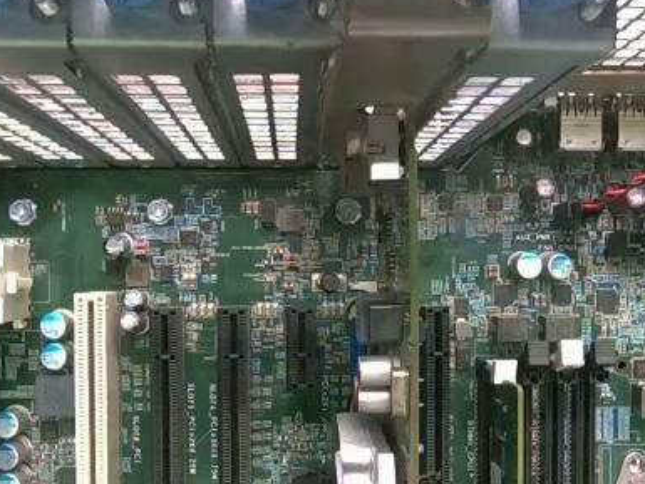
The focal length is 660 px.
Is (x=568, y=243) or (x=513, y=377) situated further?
(x=568, y=243)

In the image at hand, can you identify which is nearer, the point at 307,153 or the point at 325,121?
the point at 325,121

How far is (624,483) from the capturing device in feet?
0.676

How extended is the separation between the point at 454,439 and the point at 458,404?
0.44 inches

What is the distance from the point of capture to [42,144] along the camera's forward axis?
0.173m

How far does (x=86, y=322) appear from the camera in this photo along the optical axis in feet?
0.629

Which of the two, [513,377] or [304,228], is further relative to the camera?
[304,228]

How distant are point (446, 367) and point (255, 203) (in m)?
0.078

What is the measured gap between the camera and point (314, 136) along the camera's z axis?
16.6 centimetres

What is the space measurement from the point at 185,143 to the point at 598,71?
112mm

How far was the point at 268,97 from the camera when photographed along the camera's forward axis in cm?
13.0

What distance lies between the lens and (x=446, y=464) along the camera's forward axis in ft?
0.662

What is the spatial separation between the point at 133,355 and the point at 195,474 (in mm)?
42

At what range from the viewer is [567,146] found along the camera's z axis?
19.8cm

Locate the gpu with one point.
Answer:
[379,442]

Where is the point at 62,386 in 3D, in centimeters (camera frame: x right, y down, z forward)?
(-7.8, 4.4, 19.7)

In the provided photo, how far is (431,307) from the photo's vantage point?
20.5cm

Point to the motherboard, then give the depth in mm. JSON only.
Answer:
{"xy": [280, 290], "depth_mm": 206}

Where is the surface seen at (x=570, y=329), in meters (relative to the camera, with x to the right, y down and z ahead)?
(0.079, 0.028, 0.207)
